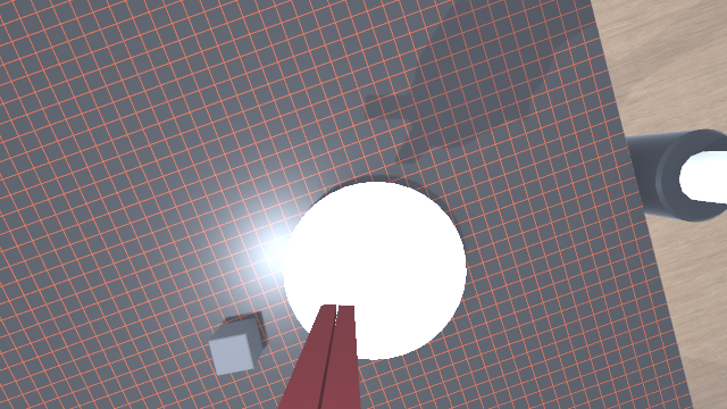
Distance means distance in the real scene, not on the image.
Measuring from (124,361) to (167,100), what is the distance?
0.875ft

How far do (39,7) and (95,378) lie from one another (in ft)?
1.18

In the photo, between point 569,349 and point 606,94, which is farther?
point 569,349

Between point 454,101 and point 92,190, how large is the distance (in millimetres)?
359

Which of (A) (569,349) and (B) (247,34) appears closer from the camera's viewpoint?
(B) (247,34)

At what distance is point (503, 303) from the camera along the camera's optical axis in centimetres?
36.9

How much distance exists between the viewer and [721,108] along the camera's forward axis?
106.0 centimetres

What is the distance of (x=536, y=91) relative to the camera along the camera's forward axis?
13.55 inches

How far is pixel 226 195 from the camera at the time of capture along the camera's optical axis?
345 millimetres

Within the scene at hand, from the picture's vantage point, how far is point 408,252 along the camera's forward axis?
0.35 metres

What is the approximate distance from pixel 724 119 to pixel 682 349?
2.400ft

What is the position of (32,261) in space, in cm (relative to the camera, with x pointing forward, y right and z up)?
(34.6, -32.4, -5.6)

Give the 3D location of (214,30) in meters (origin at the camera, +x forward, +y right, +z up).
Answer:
(0.327, -0.138, 0.161)

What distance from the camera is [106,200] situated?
0.34 metres

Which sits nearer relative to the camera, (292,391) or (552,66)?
(292,391)

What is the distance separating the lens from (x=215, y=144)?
339 millimetres

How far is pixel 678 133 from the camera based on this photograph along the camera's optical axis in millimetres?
347
